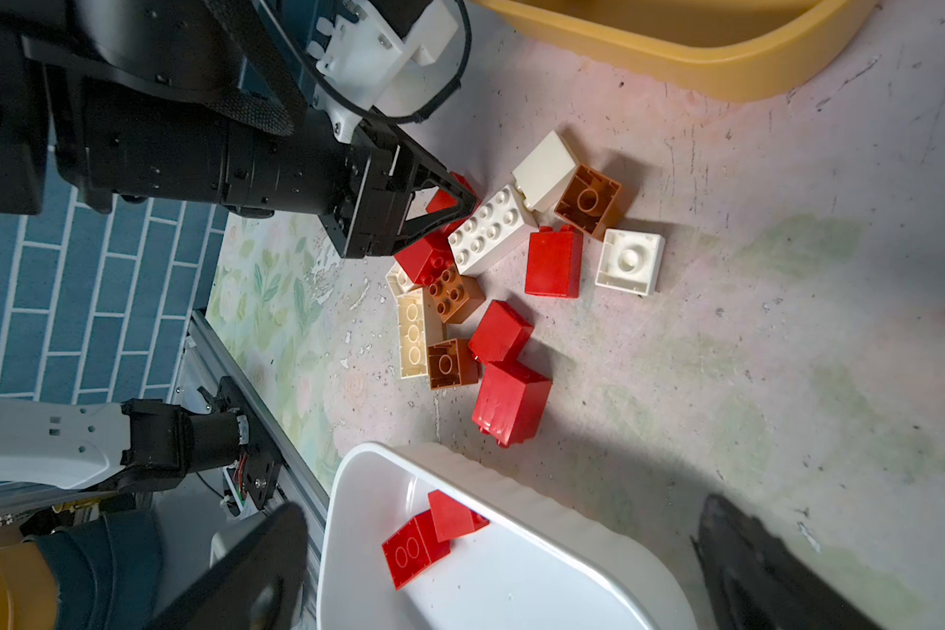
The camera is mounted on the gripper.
Query: If a line-scan sensor read this frame column by column starting from the right edge, which would it capture first, the red lego @ (412, 549) or the brown lego @ (587, 208)?
Result: The brown lego
Query: If you average the pixel positions of the red lego @ (412, 549) and the brown lego @ (587, 208), is the result to the right or left of the red lego @ (412, 549)?
Result: Right
